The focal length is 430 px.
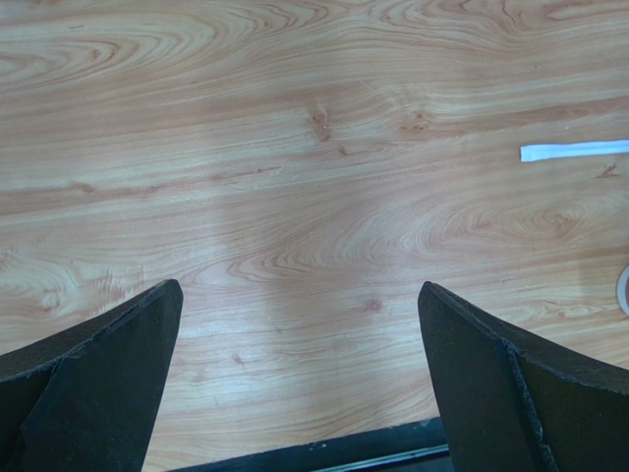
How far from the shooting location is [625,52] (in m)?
0.415

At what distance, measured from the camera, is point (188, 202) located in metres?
0.368

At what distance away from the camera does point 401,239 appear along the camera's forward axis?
39.2 centimetres

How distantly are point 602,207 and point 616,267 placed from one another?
0.061m

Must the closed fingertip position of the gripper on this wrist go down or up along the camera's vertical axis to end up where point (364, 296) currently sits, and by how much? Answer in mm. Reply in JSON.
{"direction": "down", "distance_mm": 36}

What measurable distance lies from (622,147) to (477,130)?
14.7 cm

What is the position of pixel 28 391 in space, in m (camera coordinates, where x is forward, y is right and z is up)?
(0.065, -0.045, -0.025)

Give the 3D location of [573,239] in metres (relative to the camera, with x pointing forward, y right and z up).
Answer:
(0.413, 0.249, -0.003)

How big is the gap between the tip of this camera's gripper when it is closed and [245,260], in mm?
233

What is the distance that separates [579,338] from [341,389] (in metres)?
0.239

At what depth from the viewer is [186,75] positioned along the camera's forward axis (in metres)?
0.365

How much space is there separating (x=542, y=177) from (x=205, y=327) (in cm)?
34.3

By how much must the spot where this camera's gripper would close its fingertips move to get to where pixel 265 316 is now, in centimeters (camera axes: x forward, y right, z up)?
(23.0, -3.8, -5.2)

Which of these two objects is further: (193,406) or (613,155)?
(613,155)

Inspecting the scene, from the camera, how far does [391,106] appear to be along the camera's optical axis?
38.8 centimetres

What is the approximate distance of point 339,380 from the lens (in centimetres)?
38.9

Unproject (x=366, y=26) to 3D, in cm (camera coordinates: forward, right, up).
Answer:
(38.3, 4.6, 18.9)

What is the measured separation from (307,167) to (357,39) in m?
0.124

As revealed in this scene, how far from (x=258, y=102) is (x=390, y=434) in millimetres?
337

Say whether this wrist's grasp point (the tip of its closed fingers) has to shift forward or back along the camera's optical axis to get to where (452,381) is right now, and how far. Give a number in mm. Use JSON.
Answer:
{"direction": "back", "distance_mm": 33}

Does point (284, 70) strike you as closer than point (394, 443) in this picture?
Yes

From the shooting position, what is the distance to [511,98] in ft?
1.319

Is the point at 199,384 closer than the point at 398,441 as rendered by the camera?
Yes

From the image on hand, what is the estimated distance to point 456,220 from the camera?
0.398m

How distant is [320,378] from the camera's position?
0.386 metres
